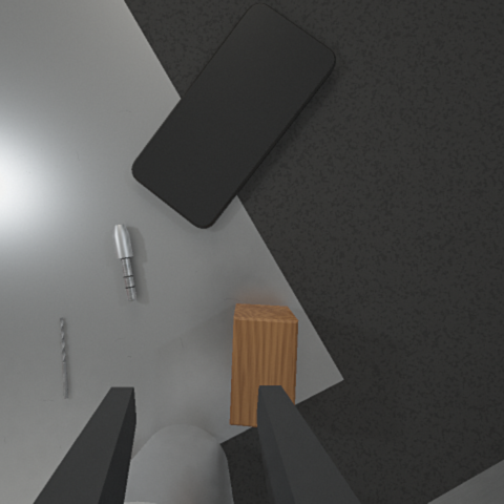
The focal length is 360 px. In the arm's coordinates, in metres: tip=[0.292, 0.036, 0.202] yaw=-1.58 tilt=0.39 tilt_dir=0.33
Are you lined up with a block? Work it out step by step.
Block: at (261, 357)
Where the gripper would land: (222, 323)
Gap right in the picture ≈ 0.024 m
Gap up in the picture ≈ -0.008 m
Picture right, in the arm's axes = (cos(yaw), sin(yaw)) = (cos(-1.58), sin(-1.58)) = (-0.009, -1.000)
Picture up, in the arm's axes = (-sin(yaw), cos(yaw)) = (1.000, -0.009)
Move = gap right × picture right + gap up × picture up = 0.024 × (-0.009, -1.000) + (-0.008) × (1.000, -0.009) = (-0.008, -0.024) m
New position = tip + move = (0.292, 0.036) + (-0.008, -0.024) = (0.284, 0.012) m
Length of the move = √((-0.008)² + (-0.024)²) = 0.025 m
Lined up (within 0.02 m)? 0.025 ≥ 0.02, so no
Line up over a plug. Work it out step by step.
Plug: at (124, 252)
Where the gripper would land: (222, 323)
Gap right in the picture ≈ -0.065 m
Gap up in the picture ≈ 0.048 m
Picture right, in the arm's axes = (cos(yaw), sin(yaw)) = (cos(-1.58), sin(-1.58)) = (-0.009, -1.000)
Picture up, in the arm's axes = (-sin(yaw), cos(yaw)) = (1.000, -0.009)
Move = gap right × picture right + gap up × picture up = -0.065 × (-0.009, -1.000) + 0.048 × (1.000, -0.009) = (0.049, 0.065) m
New position = tip + move = (0.292, 0.036) + (0.049, 0.065) = (0.341, 0.101) m
Length of the move = √(0.049² + 0.065²) = 0.081 m
Lined up before the move (within 0.02 m)? 0.081 ≥ 0.02, so no
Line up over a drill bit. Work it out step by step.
Drill bit: at (63, 362)
Where the gripper would land: (222, 323)
Gap right in the picture ≈ -0.113 m
Gap up in the picture ≈ -0.030 m
Picture right, in the arm's axes = (cos(yaw), sin(yaw)) = (cos(-1.58), sin(-1.58)) = (-0.009, -1.000)
Picture up, in the arm's axes = (-sin(yaw), cos(yaw)) = (1.000, -0.009)
Move = gap right × picture right + gap up × picture up = -0.113 × (-0.009, -1.000) + (-0.030) × (1.000, -0.009) = (-0.029, 0.113) m
New position = tip + move = (0.292, 0.036) + (-0.029, 0.113) = (0.263, 0.149) m
Length of the move = √((-0.029)² + 0.113²) = 0.117 m
Lined up before the move (within 0.02 m)? 0.117 ≥ 0.02, so no
